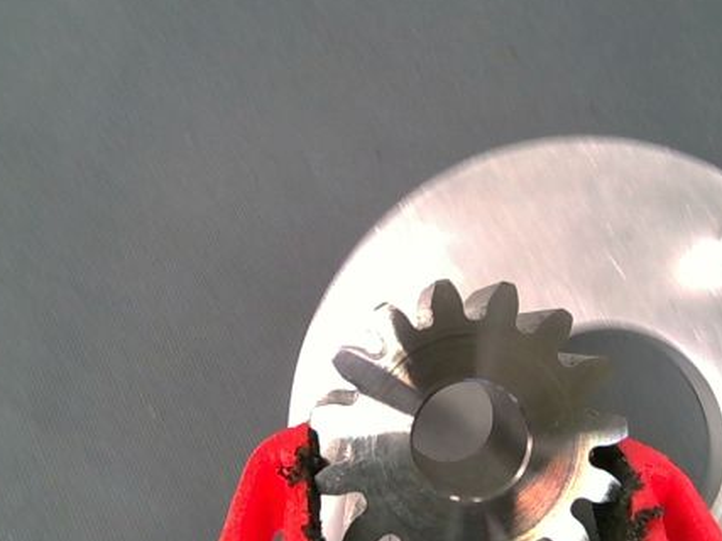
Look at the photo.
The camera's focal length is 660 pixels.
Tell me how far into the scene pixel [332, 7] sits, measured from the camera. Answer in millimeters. 153 millimeters.
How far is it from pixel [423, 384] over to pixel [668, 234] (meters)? 0.081 meters.
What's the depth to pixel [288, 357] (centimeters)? 13.6 centimeters.
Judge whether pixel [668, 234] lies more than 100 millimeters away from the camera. Yes.
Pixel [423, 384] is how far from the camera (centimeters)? 8.5 centimeters.
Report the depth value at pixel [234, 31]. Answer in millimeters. 150 millimeters.
